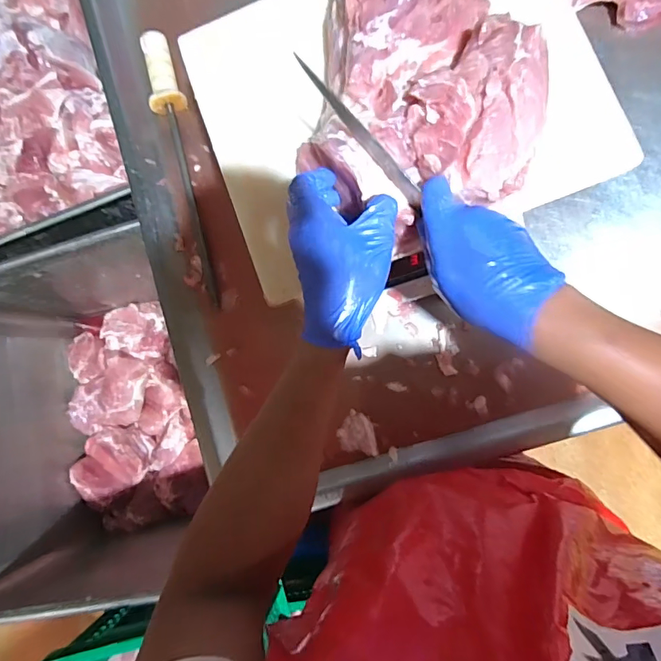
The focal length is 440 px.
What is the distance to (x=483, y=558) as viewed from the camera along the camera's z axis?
29.0 centimetres

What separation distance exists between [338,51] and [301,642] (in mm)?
456

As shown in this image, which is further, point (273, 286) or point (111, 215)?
point (111, 215)

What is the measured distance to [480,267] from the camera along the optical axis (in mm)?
323

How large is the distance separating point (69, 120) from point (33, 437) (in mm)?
761

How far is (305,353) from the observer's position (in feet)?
1.09

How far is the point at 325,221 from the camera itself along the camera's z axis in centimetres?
33.7

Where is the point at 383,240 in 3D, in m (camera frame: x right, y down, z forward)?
(0.040, -0.068, 0.334)

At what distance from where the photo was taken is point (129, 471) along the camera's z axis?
1.19 metres

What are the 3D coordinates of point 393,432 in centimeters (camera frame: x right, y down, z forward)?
(8.4, 13.4, 58.5)

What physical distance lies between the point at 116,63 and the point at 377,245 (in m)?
0.58

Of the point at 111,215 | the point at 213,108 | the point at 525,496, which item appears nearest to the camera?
the point at 525,496

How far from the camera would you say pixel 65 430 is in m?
1.19

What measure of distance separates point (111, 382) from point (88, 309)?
0.808ft

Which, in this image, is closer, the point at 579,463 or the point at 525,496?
the point at 525,496

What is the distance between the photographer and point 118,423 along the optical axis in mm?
1196

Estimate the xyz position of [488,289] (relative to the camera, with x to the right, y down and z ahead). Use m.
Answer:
(0.115, -0.030, 0.321)

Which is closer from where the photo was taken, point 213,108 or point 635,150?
point 635,150

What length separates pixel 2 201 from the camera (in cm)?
92.8

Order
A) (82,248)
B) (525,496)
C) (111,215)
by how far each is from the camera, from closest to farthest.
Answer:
(525,496)
(82,248)
(111,215)

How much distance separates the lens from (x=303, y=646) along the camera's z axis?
0.23 metres

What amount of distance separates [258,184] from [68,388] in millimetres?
1063

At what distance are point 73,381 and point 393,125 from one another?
1.21 metres
